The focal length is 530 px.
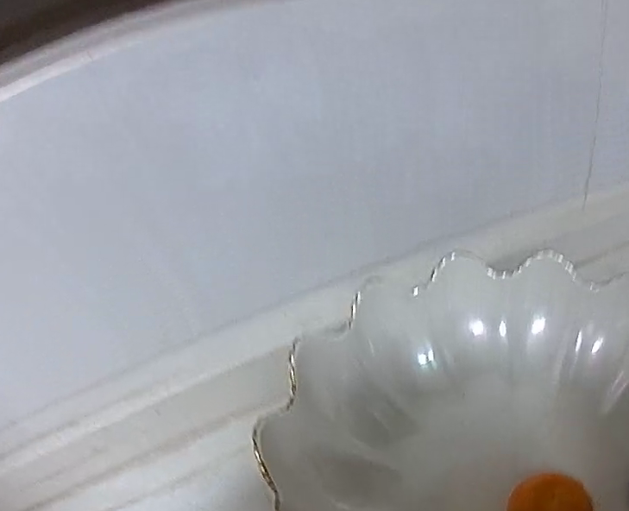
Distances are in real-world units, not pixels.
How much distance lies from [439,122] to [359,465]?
214mm

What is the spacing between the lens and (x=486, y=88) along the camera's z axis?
12.74 inches

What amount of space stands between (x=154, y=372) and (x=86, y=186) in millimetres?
128

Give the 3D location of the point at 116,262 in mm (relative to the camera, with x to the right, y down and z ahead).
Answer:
(-108, 0, 279)

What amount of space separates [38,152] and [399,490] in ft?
0.86

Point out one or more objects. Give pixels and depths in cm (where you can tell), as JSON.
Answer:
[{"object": "scalloped glass bowl", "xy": [501, 344]}, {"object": "orange fruit", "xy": [546, 504], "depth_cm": 21.4}]

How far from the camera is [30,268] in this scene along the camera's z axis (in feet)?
0.84

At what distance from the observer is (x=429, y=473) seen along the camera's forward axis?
0.28 metres

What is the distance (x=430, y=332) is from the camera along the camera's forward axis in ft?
1.07

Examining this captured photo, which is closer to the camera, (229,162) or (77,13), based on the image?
(229,162)

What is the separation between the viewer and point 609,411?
28.3cm

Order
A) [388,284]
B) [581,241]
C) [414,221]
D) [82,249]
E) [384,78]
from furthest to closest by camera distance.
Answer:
[581,241]
[414,221]
[388,284]
[384,78]
[82,249]

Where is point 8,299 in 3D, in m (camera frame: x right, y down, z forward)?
(-0.168, 0.015, 0.257)

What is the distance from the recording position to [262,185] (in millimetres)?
296

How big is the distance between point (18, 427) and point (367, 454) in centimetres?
22.4

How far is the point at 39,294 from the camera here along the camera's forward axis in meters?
0.27

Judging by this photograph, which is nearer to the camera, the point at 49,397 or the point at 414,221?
the point at 49,397

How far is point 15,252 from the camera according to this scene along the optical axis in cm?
24.9
